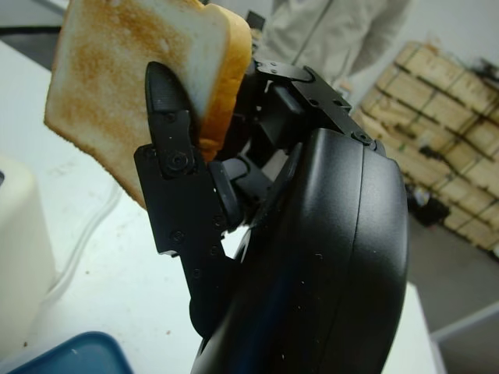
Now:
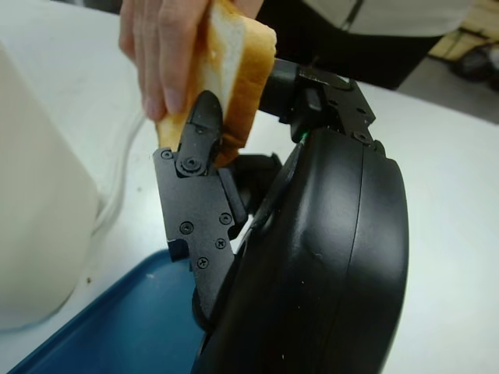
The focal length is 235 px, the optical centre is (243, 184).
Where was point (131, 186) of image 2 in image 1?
[82, 268]
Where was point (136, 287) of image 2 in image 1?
[60, 359]
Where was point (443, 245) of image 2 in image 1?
hidden
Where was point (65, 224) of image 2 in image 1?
[27, 300]
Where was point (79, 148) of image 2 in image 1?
[50, 226]
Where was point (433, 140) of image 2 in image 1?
hidden
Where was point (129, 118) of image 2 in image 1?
[100, 207]
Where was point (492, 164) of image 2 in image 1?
hidden
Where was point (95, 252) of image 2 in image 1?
[36, 321]
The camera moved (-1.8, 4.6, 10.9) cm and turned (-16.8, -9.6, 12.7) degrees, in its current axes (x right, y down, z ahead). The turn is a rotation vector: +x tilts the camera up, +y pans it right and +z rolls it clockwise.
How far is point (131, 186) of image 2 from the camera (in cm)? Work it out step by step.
Match in image 1: (82, 268)
Lens distortion: small
Corrected for the turn = (82, 268) rotated by (16.8, 9.6, -12.7) degrees = (154, 216)
Disparity in y = 216 − 186 = 30 px
Pixels from centre = 216 − 184 = 32 px
Depth = (focal length × move down − pixels from centre × move ahead) ÷ disparity = (235 × 4.6 − 32 × 10.9) ÷ 30 = (1081 − 348.8) ÷ 30 = 732.2 ÷ 30 = 24.4 cm
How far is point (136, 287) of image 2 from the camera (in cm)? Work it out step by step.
Match in image 1: (60, 359)
Lens distortion: too large to triangulate
Estimated depth ≈ 18.6 cm
